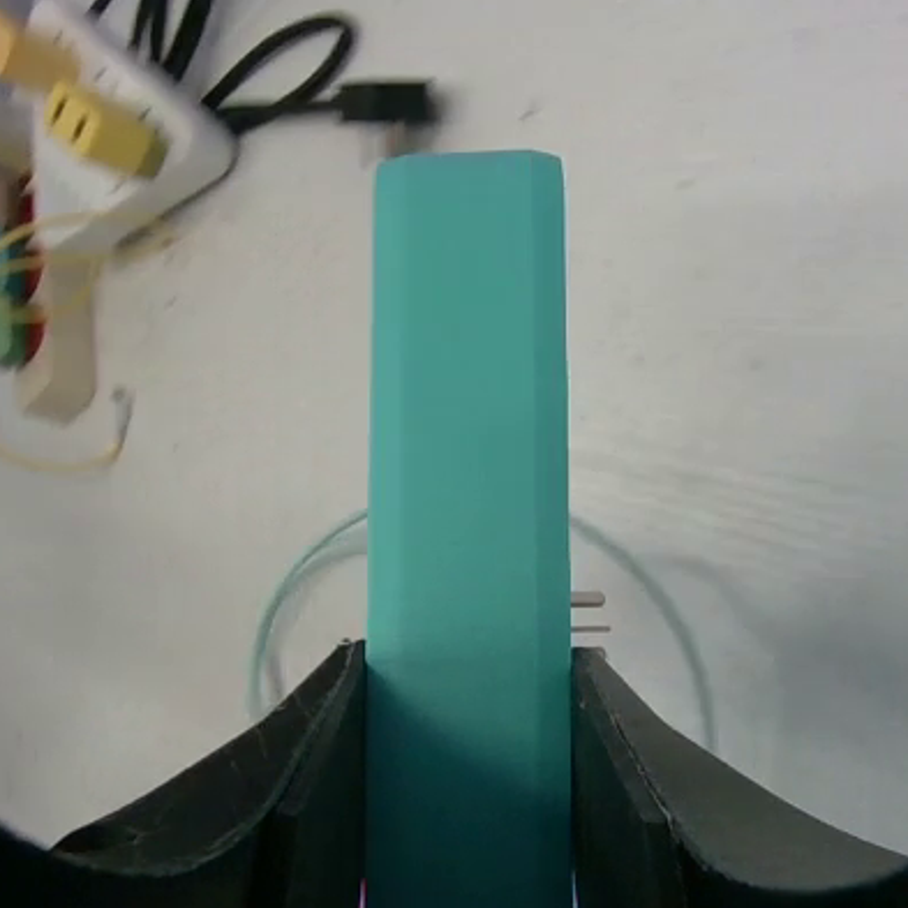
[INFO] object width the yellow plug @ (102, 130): 1.2 in.
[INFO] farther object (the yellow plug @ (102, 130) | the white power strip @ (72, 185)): The white power strip.
